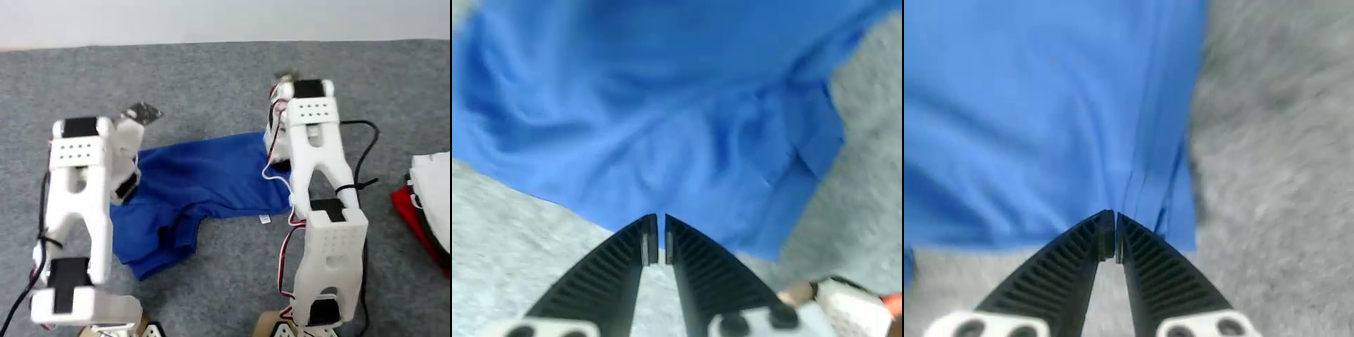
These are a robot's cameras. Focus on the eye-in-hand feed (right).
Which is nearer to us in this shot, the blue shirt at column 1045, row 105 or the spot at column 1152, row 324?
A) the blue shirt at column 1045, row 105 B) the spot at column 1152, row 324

B)

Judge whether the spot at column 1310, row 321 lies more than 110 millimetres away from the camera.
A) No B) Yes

B)

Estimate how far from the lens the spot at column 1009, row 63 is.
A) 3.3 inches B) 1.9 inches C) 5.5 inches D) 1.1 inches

C)

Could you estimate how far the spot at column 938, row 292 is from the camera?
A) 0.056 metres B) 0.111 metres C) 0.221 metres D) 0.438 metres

C)

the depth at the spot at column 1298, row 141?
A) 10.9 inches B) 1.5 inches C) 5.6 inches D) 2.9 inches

C)

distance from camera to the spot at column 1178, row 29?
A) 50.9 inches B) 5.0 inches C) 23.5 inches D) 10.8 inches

B)

